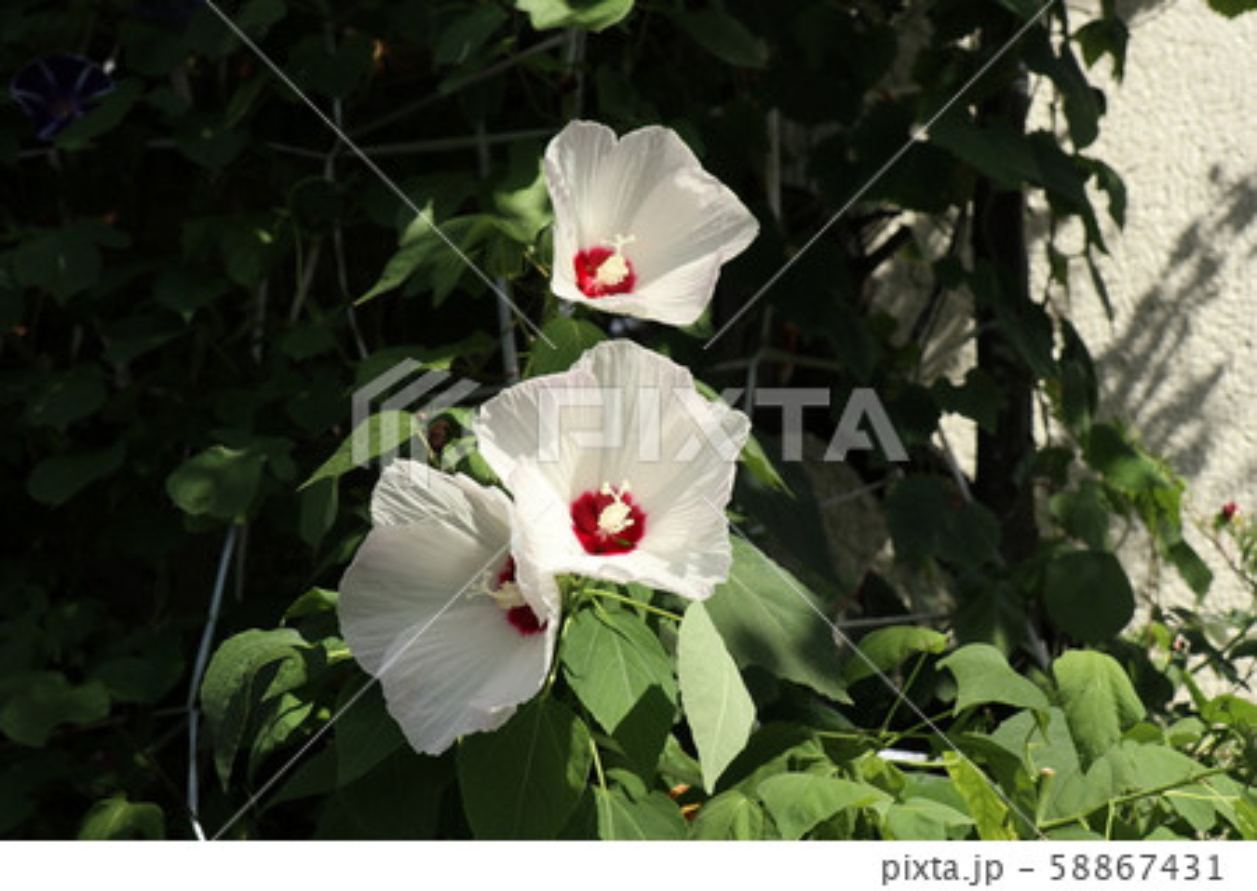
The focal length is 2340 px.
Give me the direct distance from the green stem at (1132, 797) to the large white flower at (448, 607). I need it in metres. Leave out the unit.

0.46

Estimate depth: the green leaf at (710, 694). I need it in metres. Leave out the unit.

1.38

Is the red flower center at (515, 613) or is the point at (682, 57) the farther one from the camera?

point at (682, 57)

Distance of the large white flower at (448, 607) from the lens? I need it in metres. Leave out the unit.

1.41

